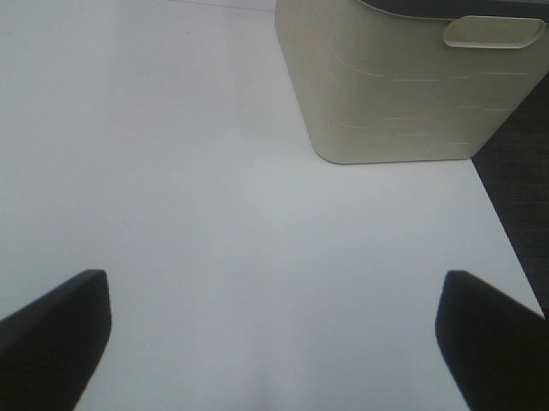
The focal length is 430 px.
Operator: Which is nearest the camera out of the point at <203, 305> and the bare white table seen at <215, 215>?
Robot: The point at <203, 305>.
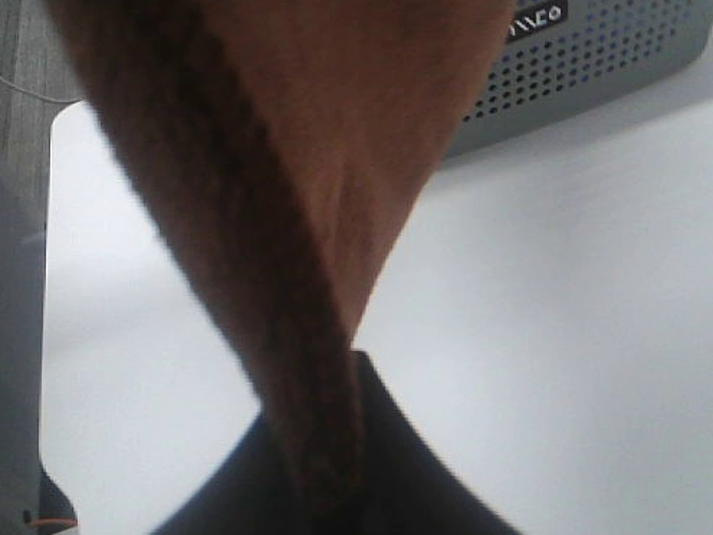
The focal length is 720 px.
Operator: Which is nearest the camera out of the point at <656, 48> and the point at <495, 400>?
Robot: The point at <495, 400>.
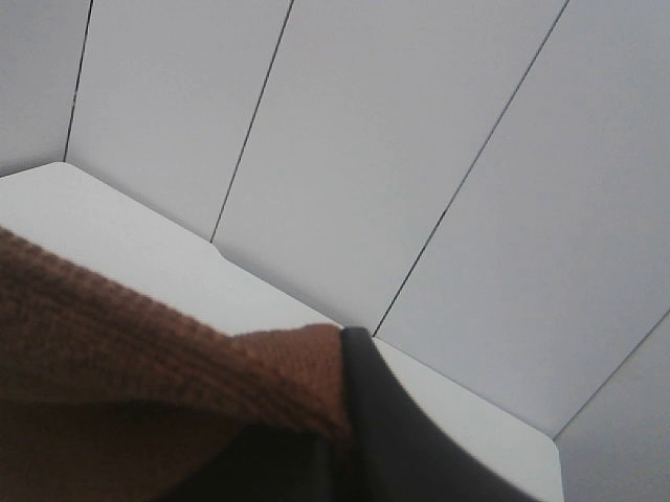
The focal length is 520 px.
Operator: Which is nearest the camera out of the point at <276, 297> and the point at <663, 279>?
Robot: The point at <663, 279>.
